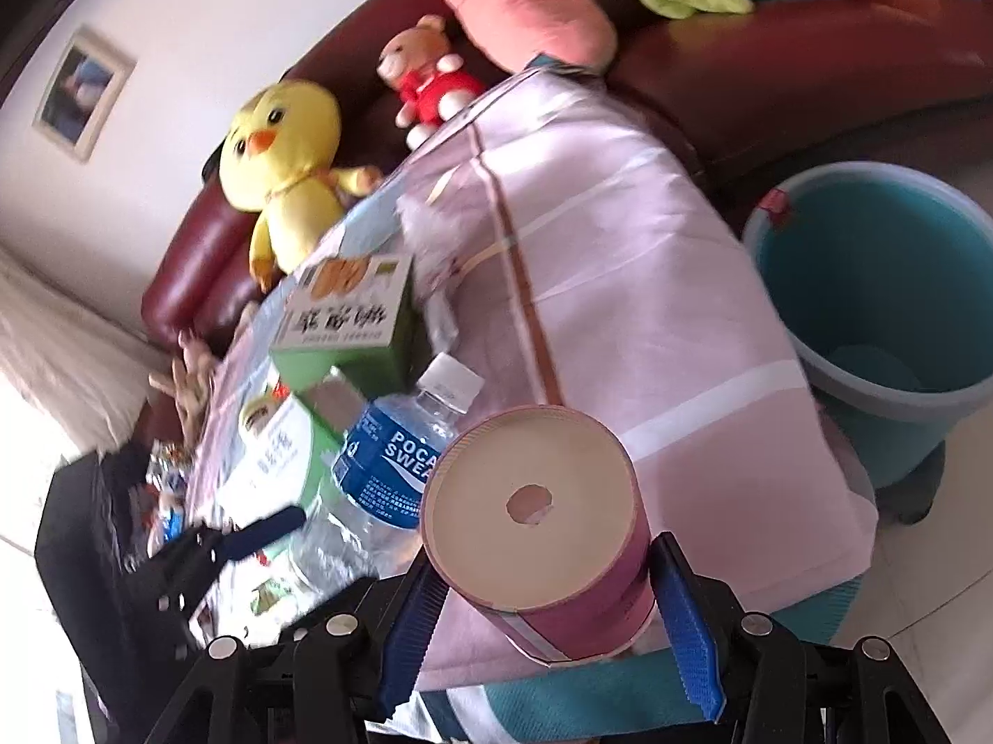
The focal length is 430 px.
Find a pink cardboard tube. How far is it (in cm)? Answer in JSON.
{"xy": [537, 517], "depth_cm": 9.9}
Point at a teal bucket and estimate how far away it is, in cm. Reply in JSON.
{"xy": [893, 301], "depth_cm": 32.3}
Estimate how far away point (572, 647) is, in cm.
10.9
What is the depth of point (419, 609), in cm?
8.9
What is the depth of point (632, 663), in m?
0.154
